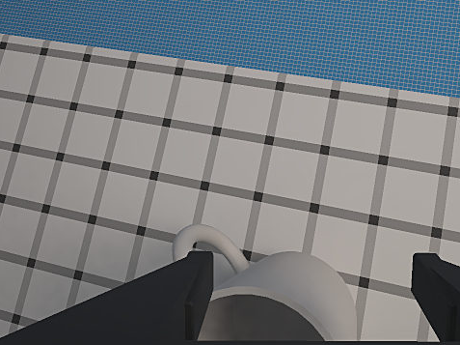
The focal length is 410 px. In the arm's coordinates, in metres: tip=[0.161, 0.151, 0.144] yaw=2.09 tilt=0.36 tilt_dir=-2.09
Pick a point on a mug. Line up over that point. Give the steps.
Mug: at (276, 281)
Spot straight below the gripper: (338, 231)
Error right in the picture ≈ -0.023 m
Error up in the picture ≈ -0.014 m
Picture right, in the arm's axes = (cos(yaw), sin(yaw)) = (cos(2.09), sin(2.09)) = (-0.496, 0.868)
Picture up, in the arm's axes = (-sin(yaw), cos(yaw)) = (-0.868, -0.496)
Move = error right × picture right + error up × picture up = -0.023 × (-0.496, 0.868) + (-0.014) × (-0.868, -0.496) = (0.024, -0.013) m
New position = tip + move = (0.161, 0.151) + (0.024, -0.013) = (0.185, 0.138) m
Length of the move = √(0.024² + (-0.013)²) = 0.027 m
Lined up before moving (within 0.02 m)? 0.027 ≥ 0.02, so no
